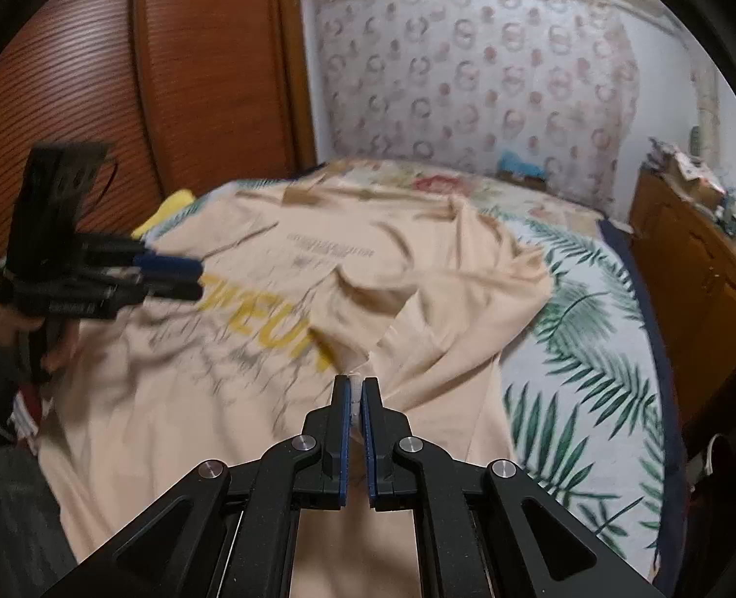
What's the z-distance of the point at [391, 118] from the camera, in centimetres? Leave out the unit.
187.4
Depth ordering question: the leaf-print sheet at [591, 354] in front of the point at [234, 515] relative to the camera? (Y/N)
N
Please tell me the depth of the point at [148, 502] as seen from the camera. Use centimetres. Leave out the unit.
10.6
